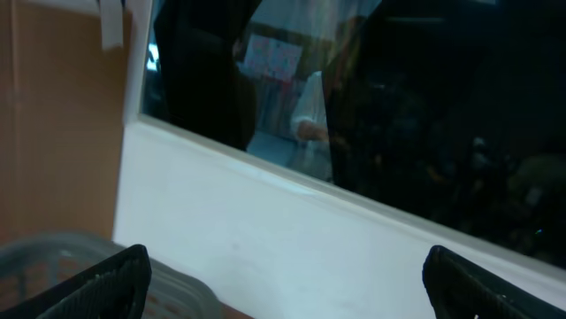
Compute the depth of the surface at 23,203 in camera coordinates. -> Roughly 524 mm from the viewpoint.
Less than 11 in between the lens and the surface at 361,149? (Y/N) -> N.
